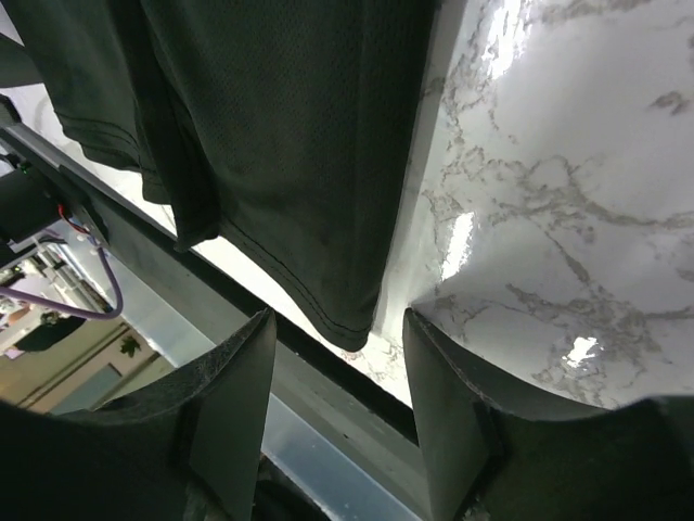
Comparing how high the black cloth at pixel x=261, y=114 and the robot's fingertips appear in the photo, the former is higher.
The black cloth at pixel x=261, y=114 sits 7.2 centimetres from the gripper's fingertips.
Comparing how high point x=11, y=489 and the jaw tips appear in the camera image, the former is lower.
